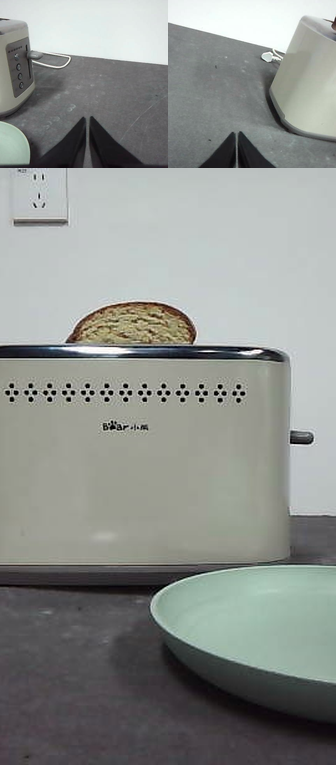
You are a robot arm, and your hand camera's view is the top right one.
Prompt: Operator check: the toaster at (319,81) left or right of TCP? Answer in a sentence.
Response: To center on the toaster at (319,81), the arm must translate right.

